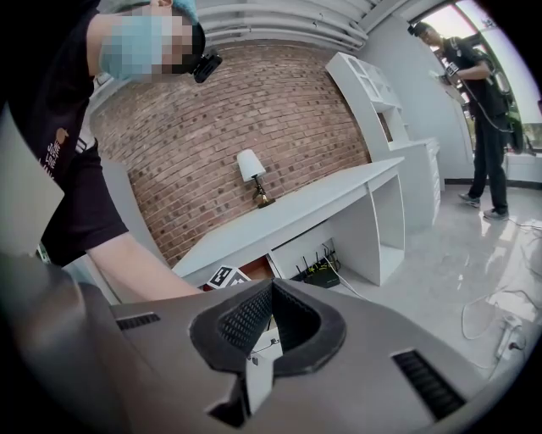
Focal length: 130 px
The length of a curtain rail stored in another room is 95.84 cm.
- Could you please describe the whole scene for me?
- A wide fisheye view shows a bright room with a brick-patterned wall, a long white desk and a white shelving unit. A person in a face mask leans in on the left with an arm reaching down, while another person in dark clothes stands on the right. Part of a grey gripper fills the bottom of the view.
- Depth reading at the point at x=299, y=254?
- Roughly 38.6 in
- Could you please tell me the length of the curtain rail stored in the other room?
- The curtain rail is 95.84 cm long.
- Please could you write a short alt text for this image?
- Fisheye view over a gripper of two people in a room with a white desk and a brick-patterned wall.
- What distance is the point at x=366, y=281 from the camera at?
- Roughly 29.7 in
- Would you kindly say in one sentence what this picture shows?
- It shows a gripper's view of a room with white furniture against a brick-patterned wall and two people in dark clothes.
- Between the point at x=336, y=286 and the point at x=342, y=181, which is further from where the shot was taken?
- The point at x=336, y=286
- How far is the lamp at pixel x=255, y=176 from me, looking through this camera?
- Roughly 32.7 in
